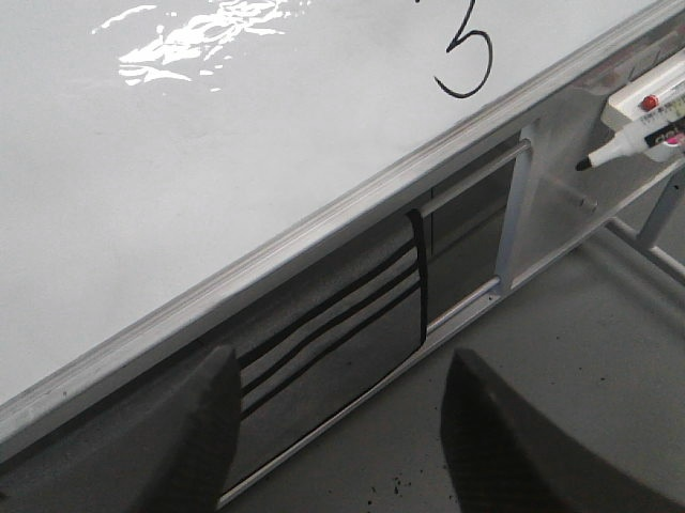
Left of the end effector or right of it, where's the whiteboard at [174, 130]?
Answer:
left
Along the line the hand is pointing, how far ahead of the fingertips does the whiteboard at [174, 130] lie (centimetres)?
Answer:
20.4
